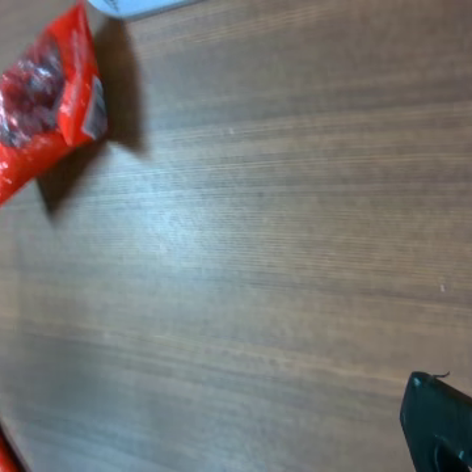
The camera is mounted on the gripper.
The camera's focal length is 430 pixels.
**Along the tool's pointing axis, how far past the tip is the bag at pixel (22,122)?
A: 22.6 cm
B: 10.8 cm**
A: 22.6 cm

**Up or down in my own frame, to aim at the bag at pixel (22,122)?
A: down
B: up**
B: up

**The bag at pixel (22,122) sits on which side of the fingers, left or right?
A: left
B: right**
A: left

